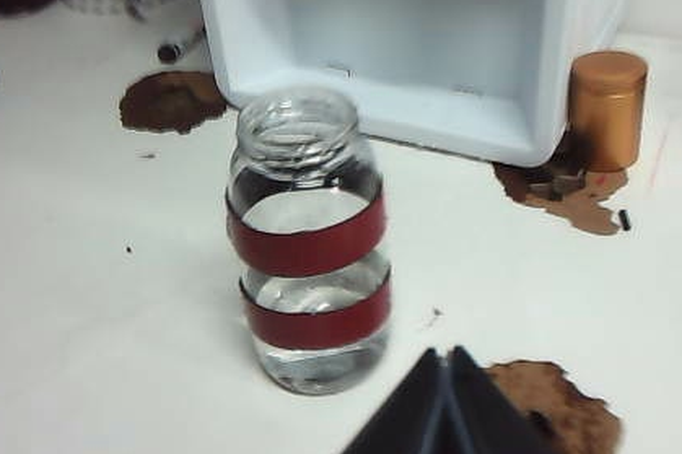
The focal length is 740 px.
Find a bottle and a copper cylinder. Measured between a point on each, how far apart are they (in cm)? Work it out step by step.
Bottle: at (303, 191), depth ≈ 27.8 cm
Copper cylinder: at (607, 80), depth ≈ 44.9 cm
Offset across the image ≈ 16.7 cm
Depth offset = 44.9 - 27.8 = 17.1 cm
Straight-line distance = √(offset across the image² + depth offset²) = √(16.7² + 17.1²) = 23.9 cm
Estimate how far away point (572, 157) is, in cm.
48.8
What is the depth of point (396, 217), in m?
0.437
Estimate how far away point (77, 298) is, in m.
0.385
